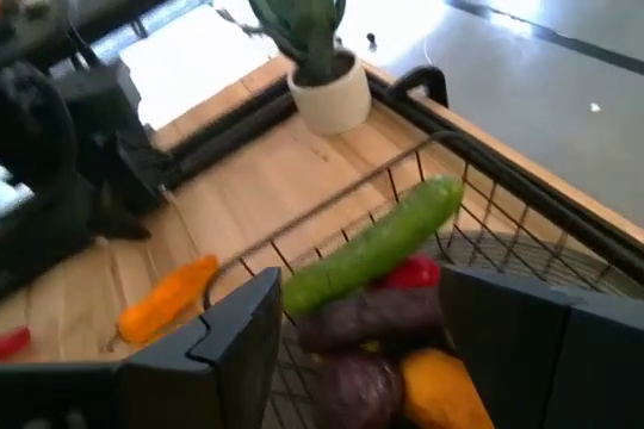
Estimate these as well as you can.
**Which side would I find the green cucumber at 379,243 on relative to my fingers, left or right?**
right

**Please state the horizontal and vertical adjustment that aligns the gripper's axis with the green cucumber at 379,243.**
2.7 cm right; 6.2 cm down

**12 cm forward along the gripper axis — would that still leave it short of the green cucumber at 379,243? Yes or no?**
yes

